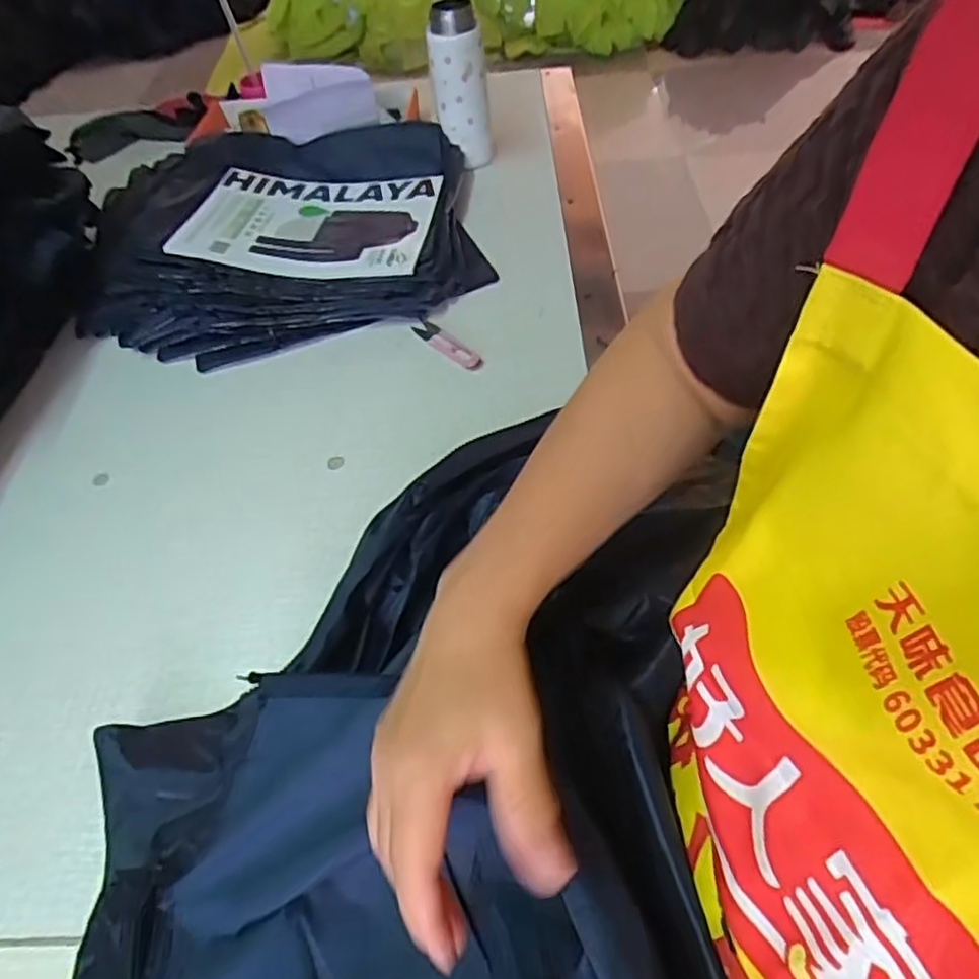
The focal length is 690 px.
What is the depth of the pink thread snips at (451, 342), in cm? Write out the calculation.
Endpoints: (415, 325), (480, 368)
True size ≈ 8.2 cm
Size in the image = √((480 - 415)² + (368 - 325)²) = 78 px
Distance = focal length × true size / size in the image = 690 × 8.2 / 78 = 72.5 cm
